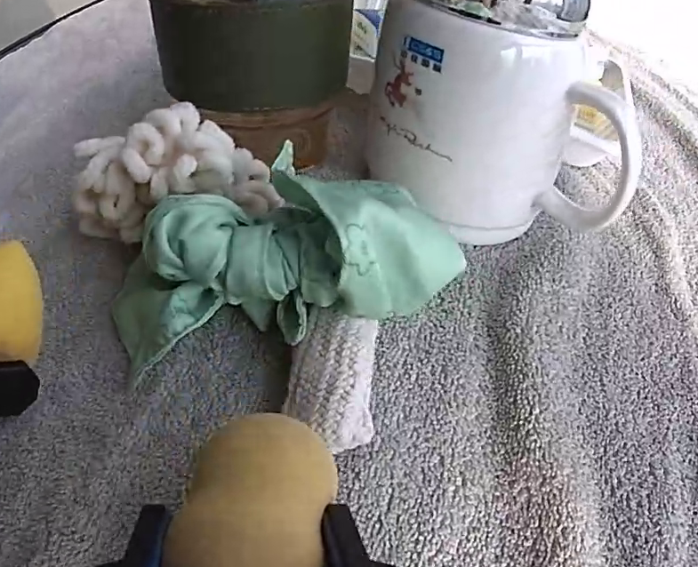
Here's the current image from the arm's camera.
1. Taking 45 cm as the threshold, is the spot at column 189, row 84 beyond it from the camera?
nope
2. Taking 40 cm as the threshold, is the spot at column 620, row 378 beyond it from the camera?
nope
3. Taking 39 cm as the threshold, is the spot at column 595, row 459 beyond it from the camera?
nope
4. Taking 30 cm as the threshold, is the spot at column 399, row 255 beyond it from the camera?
nope
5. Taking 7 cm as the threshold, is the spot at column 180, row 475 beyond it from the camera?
yep
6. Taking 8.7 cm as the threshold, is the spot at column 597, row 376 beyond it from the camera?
yep
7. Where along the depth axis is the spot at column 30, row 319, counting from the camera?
about 15.1 cm
